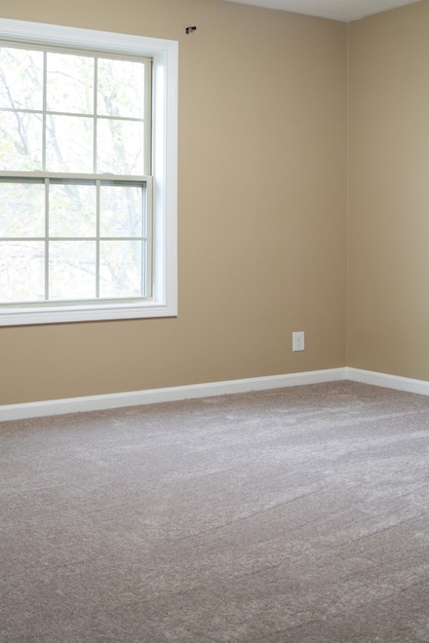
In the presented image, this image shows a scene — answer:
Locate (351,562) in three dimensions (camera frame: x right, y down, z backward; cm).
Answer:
(43, 75, -262)

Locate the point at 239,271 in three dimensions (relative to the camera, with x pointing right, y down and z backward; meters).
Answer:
(0.17, -0.34, -5.47)

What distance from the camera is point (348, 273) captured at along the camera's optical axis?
5.97 m

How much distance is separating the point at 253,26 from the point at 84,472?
10.7 feet

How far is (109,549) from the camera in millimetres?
2730

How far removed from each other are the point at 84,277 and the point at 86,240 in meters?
0.23

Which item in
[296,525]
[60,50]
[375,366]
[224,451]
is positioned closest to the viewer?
[296,525]

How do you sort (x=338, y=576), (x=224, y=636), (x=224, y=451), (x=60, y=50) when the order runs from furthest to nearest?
(x=60, y=50)
(x=224, y=451)
(x=338, y=576)
(x=224, y=636)

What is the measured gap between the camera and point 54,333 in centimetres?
480

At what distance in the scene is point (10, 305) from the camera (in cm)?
476

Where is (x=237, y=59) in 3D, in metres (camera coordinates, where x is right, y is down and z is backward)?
(0.15, -1.73, -5.33)

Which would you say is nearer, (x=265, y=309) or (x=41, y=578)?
(x=41, y=578)

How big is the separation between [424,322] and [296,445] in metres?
1.75

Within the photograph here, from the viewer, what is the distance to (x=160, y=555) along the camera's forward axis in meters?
2.68

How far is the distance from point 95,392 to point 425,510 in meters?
2.39

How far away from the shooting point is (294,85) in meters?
5.60

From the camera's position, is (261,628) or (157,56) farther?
(157,56)

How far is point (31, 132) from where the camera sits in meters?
4.75

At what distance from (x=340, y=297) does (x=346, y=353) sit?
0.41 metres

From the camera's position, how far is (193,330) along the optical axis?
530 centimetres

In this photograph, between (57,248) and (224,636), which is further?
(57,248)

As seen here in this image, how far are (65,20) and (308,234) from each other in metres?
2.18

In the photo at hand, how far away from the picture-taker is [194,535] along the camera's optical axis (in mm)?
2861
